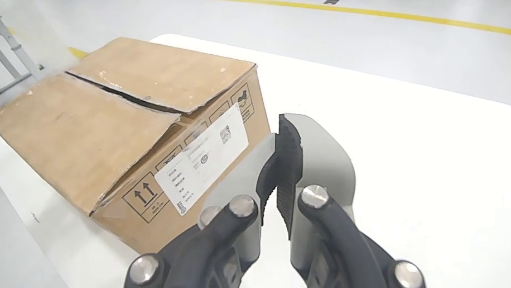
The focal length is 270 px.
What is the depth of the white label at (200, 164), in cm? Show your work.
Real size ≈ 12.5 cm
Endpoints: (167, 196), (243, 126)
Size in the image = sqrt((243 - 167)^2 + (196 - 126)^2) = 103 px
Distance from the camera = focal length * real size / size in the image = 270 * 12.5 / 103 = 32.8 cm
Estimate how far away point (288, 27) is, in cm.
214.8
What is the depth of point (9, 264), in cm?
102.9
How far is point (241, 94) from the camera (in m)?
0.335
